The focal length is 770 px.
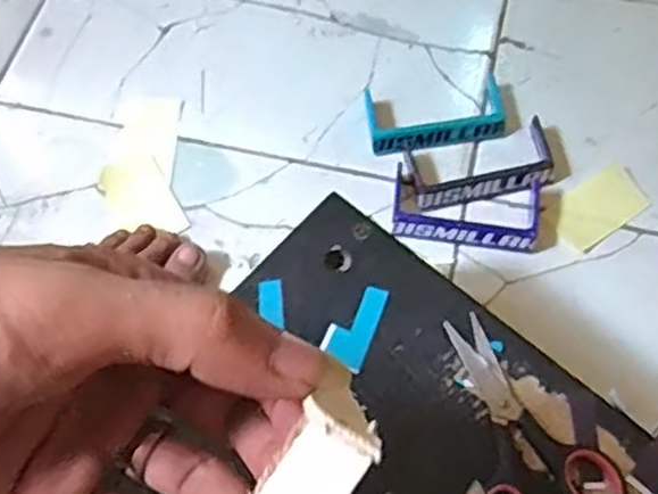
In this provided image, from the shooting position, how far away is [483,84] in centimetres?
62.8

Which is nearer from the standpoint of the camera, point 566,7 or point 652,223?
point 652,223

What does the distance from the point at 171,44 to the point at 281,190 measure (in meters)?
0.173

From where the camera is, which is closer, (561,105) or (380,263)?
(380,263)

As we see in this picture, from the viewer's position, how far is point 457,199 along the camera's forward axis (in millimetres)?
572

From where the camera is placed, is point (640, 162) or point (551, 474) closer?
point (551, 474)

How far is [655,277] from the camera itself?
54.6 centimetres

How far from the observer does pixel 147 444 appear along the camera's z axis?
0.760ft

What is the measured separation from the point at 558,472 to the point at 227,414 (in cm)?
20.3

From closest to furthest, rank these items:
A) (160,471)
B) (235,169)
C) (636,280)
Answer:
(160,471) → (636,280) → (235,169)

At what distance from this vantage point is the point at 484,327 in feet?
1.304

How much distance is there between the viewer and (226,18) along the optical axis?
667 mm

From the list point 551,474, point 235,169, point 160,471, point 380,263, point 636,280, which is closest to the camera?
point 160,471

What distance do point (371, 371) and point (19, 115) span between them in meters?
0.408

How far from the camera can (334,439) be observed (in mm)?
182

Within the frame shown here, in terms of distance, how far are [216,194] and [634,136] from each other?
0.330m

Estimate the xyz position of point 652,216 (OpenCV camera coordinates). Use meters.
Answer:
(0.241, -0.022, 0.566)

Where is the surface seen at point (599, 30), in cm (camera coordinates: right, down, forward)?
(22.8, -18.2, 64.1)

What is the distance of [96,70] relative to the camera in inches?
25.61

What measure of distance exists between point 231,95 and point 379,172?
0.466ft

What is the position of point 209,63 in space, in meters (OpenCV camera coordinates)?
(-0.100, -0.154, 0.647)

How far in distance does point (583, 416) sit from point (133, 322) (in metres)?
0.273

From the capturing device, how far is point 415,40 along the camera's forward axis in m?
0.651
